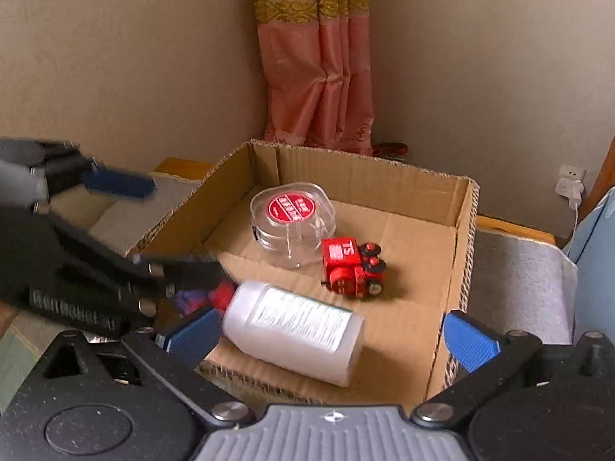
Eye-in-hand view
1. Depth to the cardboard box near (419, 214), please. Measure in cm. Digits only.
35.7
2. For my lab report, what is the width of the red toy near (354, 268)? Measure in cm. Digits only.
4.8
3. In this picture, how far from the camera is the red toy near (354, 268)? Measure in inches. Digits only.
10.7
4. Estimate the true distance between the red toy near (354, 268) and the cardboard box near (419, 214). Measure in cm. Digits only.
12.2
